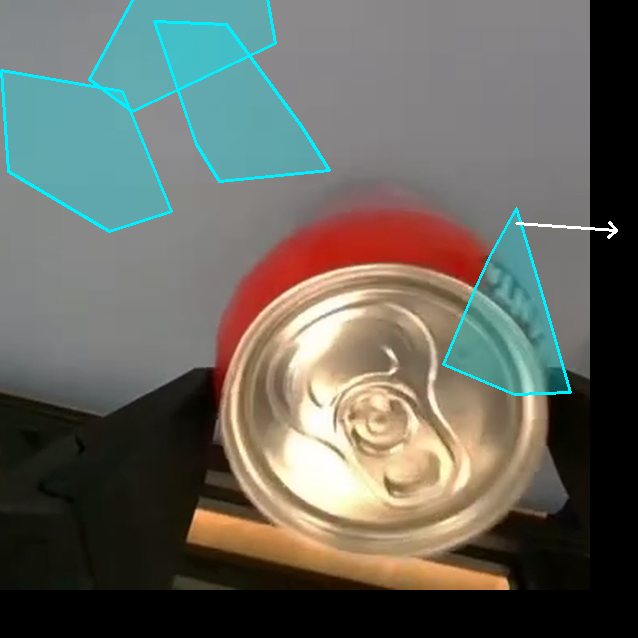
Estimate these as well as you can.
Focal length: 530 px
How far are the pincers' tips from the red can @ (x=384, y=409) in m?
0.026
